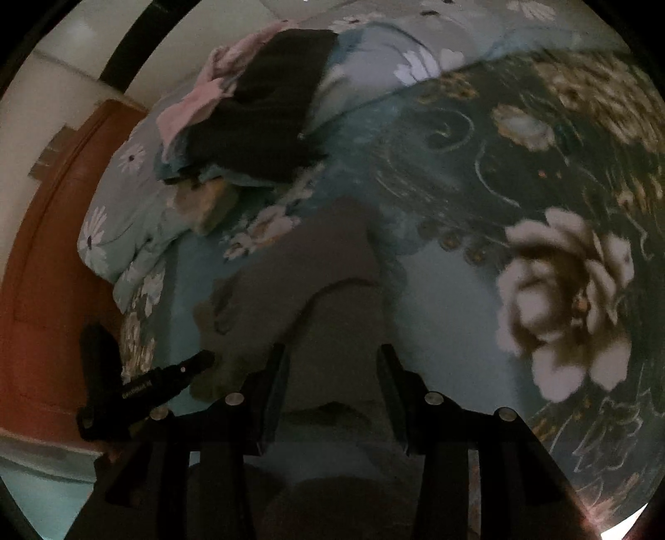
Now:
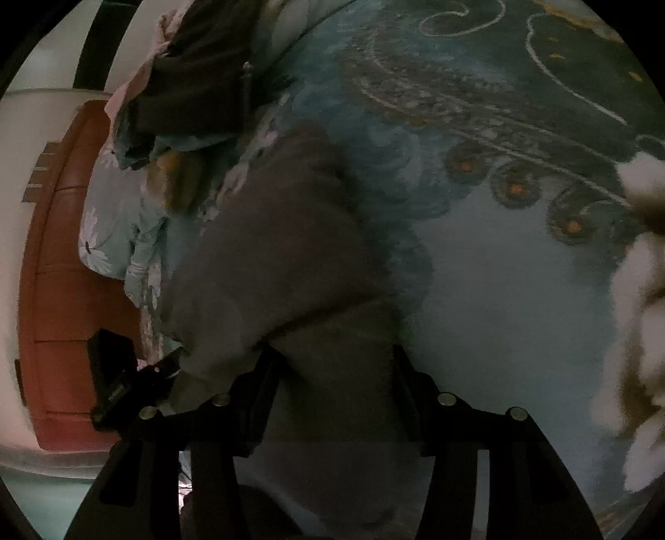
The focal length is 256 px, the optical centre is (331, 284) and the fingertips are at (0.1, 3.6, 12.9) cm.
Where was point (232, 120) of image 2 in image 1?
[283, 173]
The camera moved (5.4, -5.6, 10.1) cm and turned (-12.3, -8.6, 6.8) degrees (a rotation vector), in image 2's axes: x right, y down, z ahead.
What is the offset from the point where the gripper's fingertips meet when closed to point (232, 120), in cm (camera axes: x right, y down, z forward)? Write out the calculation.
In image 1: (283, 173)
Lens distortion: too large to triangulate
Estimated depth ≈ 19.9 cm
Right of the camera ≈ -9.7 cm
Down from the camera ≈ -16.2 cm
Offset = (right, down, depth) − fingertips = (-9.7, -16.2, 19.9) − (0.1, 3.6, 12.9) = (-9.8, -19.8, 7.0) cm
Is that point where the fingertips would close? no
